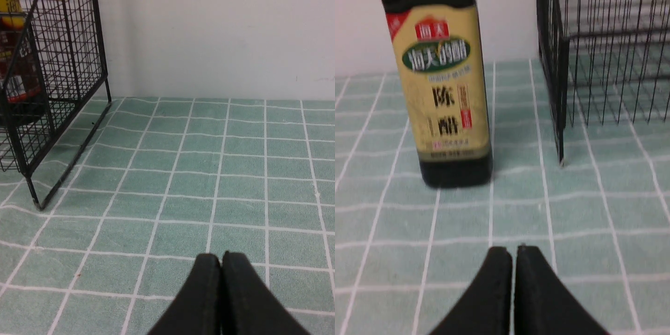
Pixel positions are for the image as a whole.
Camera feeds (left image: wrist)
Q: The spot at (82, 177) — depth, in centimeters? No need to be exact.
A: Roughly 44 centimeters from the viewpoint.
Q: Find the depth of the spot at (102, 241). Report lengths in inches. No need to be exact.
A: Estimated at 14 inches.
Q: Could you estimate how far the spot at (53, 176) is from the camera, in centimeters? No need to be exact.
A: Estimated at 44 centimeters.
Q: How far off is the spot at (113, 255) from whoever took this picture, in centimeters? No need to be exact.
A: I'd say 34 centimeters.
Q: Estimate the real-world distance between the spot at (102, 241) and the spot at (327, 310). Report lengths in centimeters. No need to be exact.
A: Close to 19 centimeters.
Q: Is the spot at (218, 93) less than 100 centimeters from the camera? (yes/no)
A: Yes
